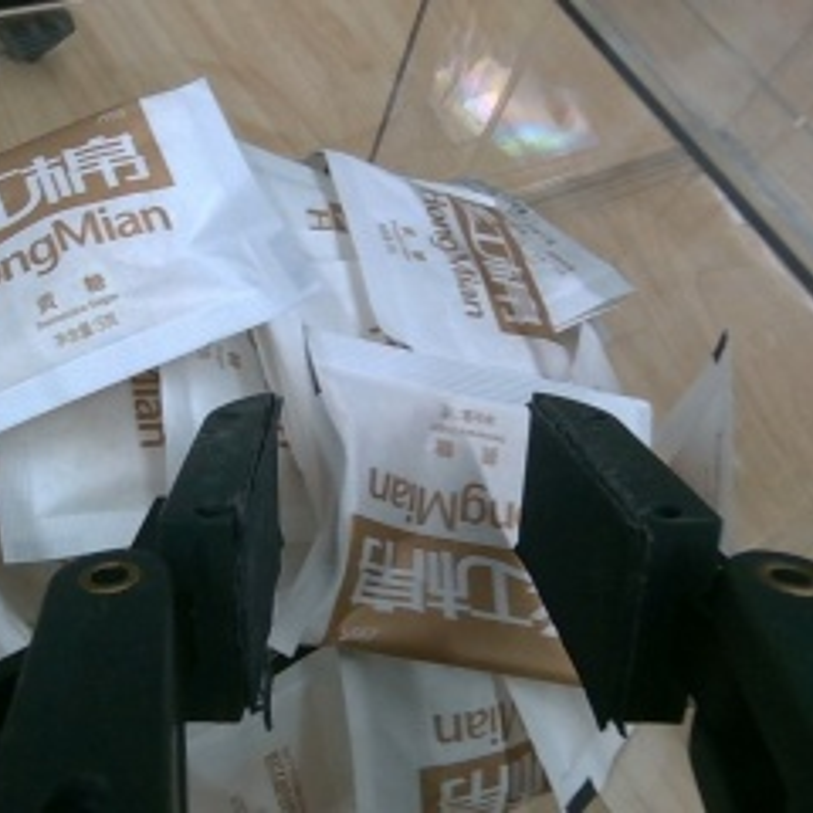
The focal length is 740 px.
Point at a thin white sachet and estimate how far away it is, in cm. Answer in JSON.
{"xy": [414, 591], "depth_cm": 10.6}
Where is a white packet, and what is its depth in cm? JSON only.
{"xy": [38, 276], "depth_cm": 11.1}
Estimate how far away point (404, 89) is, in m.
0.272
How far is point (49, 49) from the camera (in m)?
0.239
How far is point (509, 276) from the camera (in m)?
0.158
